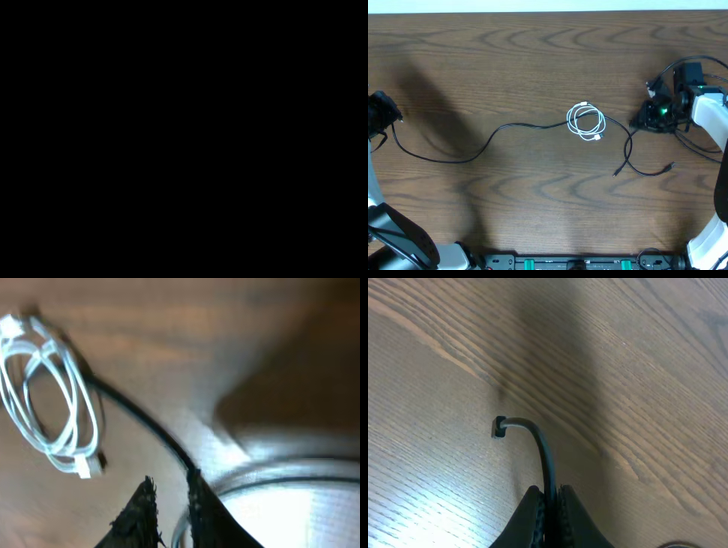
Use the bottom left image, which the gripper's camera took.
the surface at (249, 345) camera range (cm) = 9.9
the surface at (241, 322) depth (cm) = 9.8
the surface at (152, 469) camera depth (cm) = 14.6
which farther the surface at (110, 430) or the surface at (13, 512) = surface at (13, 512)
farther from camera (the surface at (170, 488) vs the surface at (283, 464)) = surface at (170, 488)
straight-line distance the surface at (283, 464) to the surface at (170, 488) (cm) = 6.5
